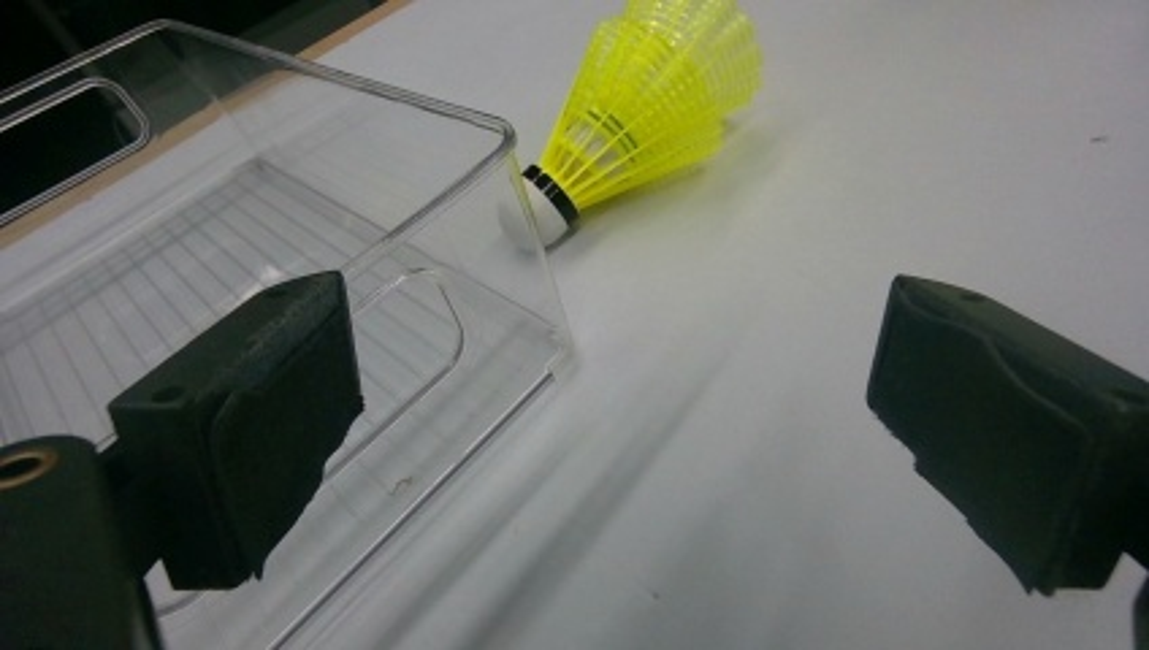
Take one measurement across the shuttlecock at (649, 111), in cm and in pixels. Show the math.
Real size ≈ 6.1 cm
Opposite edges: (592, 35), (690, 165)
Size in the image = √((690 - 592)² + (165 - 35)²) = 163 px
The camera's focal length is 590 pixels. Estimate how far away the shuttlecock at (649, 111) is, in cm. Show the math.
Distance from the camera = focal length × real size / size in the image = 590 × 6.1 / 163 = 22.1 cm
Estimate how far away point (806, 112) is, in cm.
24.7
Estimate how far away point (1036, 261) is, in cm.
17.2
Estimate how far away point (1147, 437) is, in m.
0.06
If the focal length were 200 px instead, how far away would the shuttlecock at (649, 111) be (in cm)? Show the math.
Distance from the camera = focal length × real size / size in the image = 200 × 6.1 / 163 = 7.5 cm
